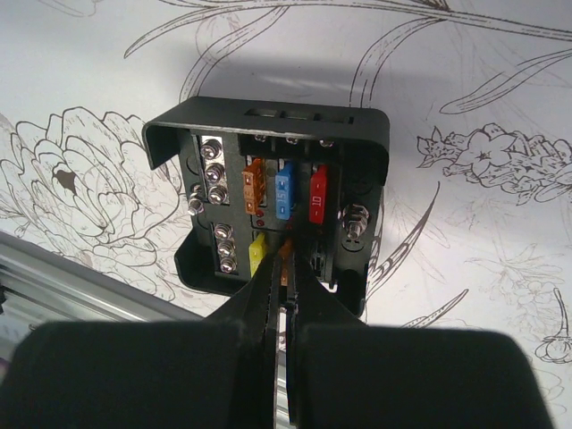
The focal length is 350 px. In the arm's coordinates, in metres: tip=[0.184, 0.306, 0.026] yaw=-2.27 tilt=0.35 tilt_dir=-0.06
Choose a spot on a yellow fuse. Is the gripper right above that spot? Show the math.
Yellow fuse: pixel (256, 249)
Going straight down, the gripper lands at: (291, 218)
Gap right in the image ≈ -0.007 m
Gap up in the image ≈ 0.004 m
Image right, in the arm's axes = (cos(yaw), sin(yaw)) = (cos(-2.27), sin(-2.27)) = (-0.644, -0.765)
Image up, in the arm's axes = (-sin(yaw), cos(yaw)) = (0.765, -0.644)
Move = gap right * image right + gap up * image up = -0.007 * (-0.644, -0.765) + 0.004 * (0.765, -0.644) = (0.008, 0.003) m
Target = tip + move = (0.184, 0.306) + (0.008, 0.003) = (0.192, 0.309) m
Length of the move = sqrt(0.008^2 + 0.003^2) = 0.009 m
Lined up (within 0.02 m)? 0.009 < 0.02, so yes
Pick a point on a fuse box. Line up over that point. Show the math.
Fuse box: pixel (277, 173)
Going straight down, the gripper lands at: (291, 218)
Gap right in the image ≈ 0.001 m
Gap up in the image ≈ 0.040 m
Image right, in the arm's axes = (cos(yaw), sin(yaw)) = (cos(-2.27), sin(-2.27)) = (-0.644, -0.765)
Image up, in the arm's axes = (-sin(yaw), cos(yaw)) = (0.765, -0.644)
Move = gap right * image right + gap up * image up = 0.001 * (-0.644, -0.765) + 0.040 * (0.765, -0.644) = (0.030, -0.027) m
Target = tip + move = (0.184, 0.306) + (0.030, -0.027) = (0.214, 0.279) m
Length of the move = sqrt(0.030^2 + (-0.027)^2) = 0.040 m
Lined up before the move (within 0.02 m)? 0.040 >= 0.02, so no
